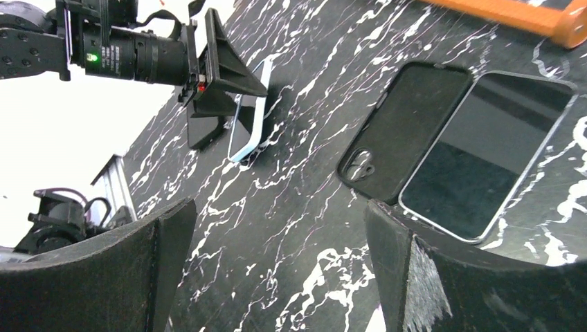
1. Estimate how far from the lens point (244, 122) is. (Unit: centimeters) Answer in JSON.
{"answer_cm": 42.9}
2. Depth estimate for point (443, 314), please. (Unit: centimeters) Answer in JSON.
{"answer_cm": 7.3}
3. Based on this photo, what's the distance between the bare phone at pixel (488, 152) and the black empty case at pixel (408, 128), in centimeters? Answer in JSON.
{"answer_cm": 7.3}
4. When you look at this picture and think about how far things are from the camera, which would you say is nearer, point (380, 187) or the bare phone at pixel (488, 152)? Answer in JSON.
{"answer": "bare phone at pixel (488, 152)"}
5. Point (235, 128) vs the black empty case at pixel (408, 128): is the first one nearer the camera? Answer in JSON.
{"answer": false}
6. What is the distance between the camera and point (232, 229), in centimeters? Answer in JSON.
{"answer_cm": 38.1}
7. I'd like the distance from the camera to point (358, 266). (Unit: centimeters) Answer in JSON.
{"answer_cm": 26.7}
8. Can you tell how far point (401, 233) is from the camera, in centimeters? Answer in JSON.
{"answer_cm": 9.9}
